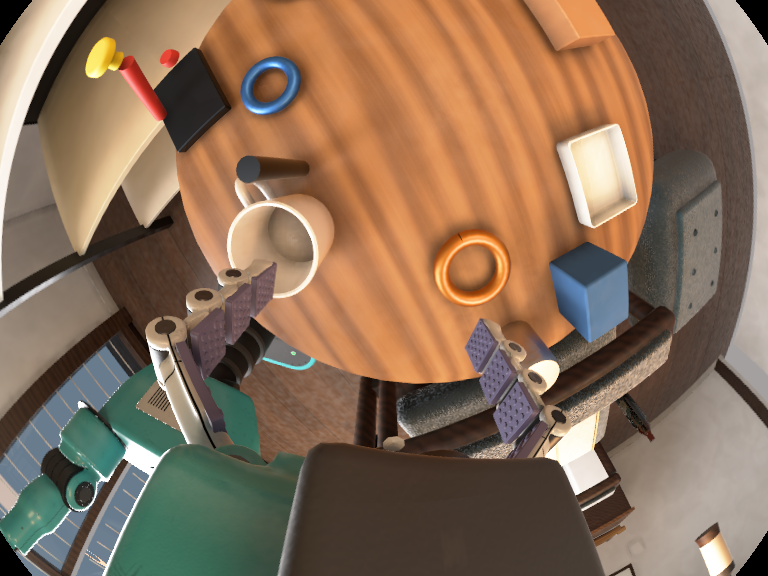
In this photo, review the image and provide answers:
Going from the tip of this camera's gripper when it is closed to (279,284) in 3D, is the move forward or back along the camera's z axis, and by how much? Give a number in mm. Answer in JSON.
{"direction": "forward", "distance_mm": 111}

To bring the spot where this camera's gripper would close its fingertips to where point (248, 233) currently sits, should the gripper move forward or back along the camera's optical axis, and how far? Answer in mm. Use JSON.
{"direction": "forward", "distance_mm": 105}

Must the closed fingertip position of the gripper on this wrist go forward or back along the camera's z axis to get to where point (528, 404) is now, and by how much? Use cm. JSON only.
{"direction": "back", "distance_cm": 5.9}

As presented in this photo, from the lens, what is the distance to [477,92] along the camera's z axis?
24.1 centimetres

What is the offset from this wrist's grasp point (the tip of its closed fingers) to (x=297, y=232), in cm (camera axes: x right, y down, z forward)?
(-9.7, -7.6, 15.6)

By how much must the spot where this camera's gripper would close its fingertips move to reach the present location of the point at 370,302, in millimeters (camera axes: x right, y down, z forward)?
(-13, 7, 198)

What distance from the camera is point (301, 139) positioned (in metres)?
0.27

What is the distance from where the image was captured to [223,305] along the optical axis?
0.318ft

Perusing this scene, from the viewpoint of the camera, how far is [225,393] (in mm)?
520

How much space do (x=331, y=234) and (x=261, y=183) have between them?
0.314 ft

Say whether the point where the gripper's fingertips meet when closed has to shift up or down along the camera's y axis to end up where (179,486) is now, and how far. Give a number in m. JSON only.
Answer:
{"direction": "down", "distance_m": 0.018}

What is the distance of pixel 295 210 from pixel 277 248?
0.12 m

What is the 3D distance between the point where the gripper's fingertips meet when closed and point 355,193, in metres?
0.19

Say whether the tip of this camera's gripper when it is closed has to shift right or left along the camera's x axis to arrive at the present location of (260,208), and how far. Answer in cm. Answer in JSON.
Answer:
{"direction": "left", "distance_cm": 11.5}

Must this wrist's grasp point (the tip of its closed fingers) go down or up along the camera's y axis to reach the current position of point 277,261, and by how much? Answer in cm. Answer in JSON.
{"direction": "up", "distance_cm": 4.2}

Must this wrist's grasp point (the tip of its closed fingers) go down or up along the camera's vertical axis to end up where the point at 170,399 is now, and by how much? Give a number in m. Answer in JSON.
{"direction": "down", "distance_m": 0.020}

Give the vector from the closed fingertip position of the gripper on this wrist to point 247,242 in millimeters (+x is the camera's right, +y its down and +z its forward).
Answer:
(-136, -58, 106)

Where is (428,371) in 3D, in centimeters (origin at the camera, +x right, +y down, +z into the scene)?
(6.7, 12.5, 39.4)

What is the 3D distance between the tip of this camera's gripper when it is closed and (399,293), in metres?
0.19

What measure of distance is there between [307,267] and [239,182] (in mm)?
119
